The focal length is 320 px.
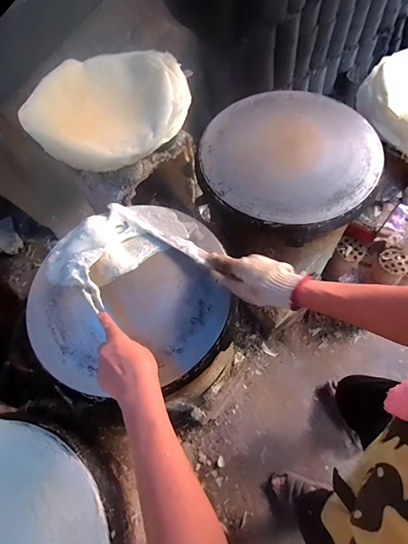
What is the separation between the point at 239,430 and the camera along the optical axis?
3.905ft

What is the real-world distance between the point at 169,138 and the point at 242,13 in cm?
82.4

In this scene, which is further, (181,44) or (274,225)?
(181,44)

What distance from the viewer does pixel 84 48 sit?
132.5 centimetres

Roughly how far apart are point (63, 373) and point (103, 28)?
1453 mm

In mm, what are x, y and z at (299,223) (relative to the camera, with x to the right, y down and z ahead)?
(179, -91, 600)

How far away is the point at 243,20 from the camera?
121.2 cm

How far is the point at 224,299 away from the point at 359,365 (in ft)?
3.053

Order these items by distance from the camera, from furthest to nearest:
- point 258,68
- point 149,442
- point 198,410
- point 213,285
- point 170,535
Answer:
point 258,68 → point 198,410 → point 213,285 → point 149,442 → point 170,535

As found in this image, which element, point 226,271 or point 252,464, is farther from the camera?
point 252,464

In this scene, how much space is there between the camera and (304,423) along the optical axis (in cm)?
117.7

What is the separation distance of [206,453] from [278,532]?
33.4cm

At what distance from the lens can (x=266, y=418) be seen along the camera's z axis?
119.5cm

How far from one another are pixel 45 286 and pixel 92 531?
39.5cm

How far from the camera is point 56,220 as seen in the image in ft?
5.211

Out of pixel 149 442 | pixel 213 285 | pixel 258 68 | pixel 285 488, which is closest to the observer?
pixel 149 442

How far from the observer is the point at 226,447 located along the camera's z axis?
1.172 m

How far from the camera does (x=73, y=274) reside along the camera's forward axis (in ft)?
1.733

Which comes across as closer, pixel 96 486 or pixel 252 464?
pixel 96 486

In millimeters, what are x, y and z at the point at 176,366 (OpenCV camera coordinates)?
(-43, 152, 510)

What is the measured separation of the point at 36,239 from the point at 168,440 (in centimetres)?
157.8

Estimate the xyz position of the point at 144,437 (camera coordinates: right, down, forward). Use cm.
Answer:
(-6.4, 17.9, 34.5)

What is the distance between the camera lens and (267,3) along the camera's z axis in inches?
45.73
